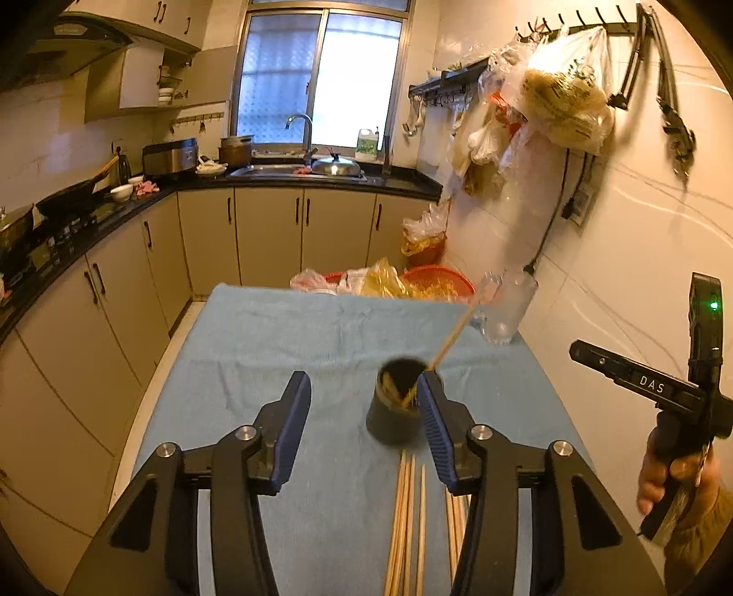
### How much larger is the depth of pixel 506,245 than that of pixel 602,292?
15.1 inches

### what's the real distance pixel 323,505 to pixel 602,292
25.9 inches

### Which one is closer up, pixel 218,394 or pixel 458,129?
pixel 218,394

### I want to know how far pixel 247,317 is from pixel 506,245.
31.6 inches

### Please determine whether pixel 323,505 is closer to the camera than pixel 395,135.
yes

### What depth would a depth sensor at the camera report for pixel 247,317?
20.1 inches

